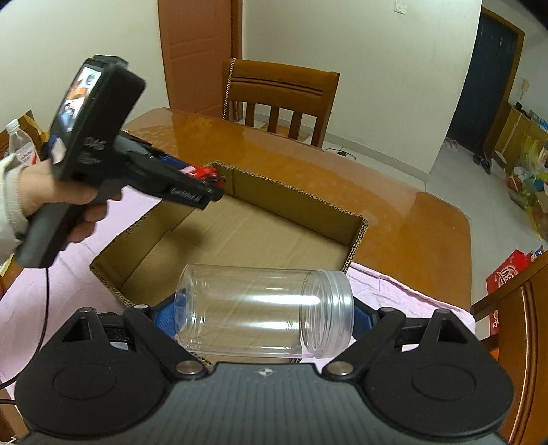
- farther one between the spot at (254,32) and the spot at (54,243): the spot at (254,32)
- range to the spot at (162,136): 1.9 ft
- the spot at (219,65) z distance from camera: 5.6 ft
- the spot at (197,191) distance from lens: 0.7 ft
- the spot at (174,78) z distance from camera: 4.7 ft
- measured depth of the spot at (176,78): 4.7 ft
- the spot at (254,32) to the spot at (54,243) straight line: 7.3 ft
